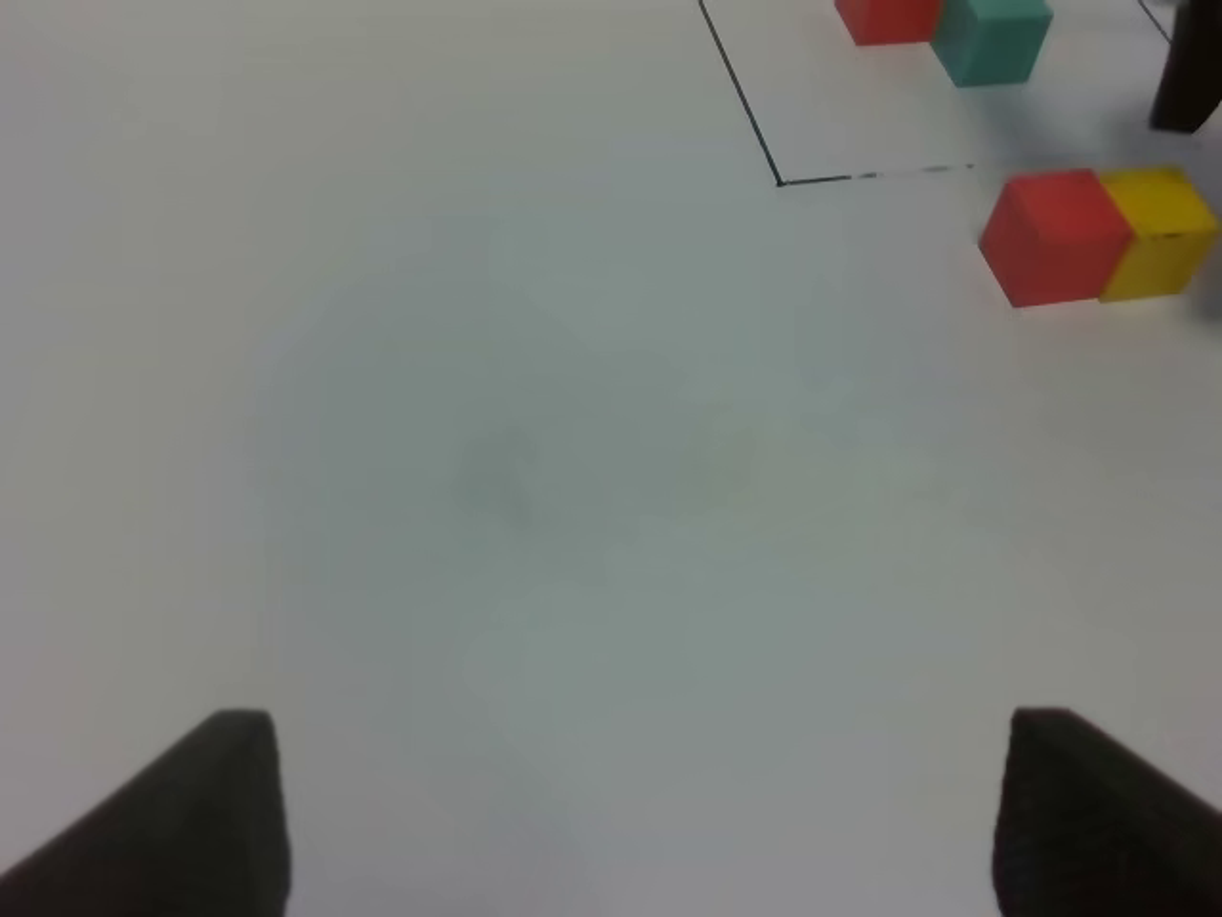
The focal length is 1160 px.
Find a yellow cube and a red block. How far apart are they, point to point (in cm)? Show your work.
Yellow cube: pixel (1173, 224), depth ≈ 47.7 cm
Red block: pixel (1054, 239), depth ≈ 47.7 cm
Offset in the image plane ≈ 4.8 cm
Depth offset = 47.7 - 47.7 = 0.0 cm
Straight-line distance = √(offset in the image plane² + depth offset²) = √(4.8² + 0.0²) = 4.8 cm
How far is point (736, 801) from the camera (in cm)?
36.3
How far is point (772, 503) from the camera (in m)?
0.431
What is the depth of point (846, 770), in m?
0.370
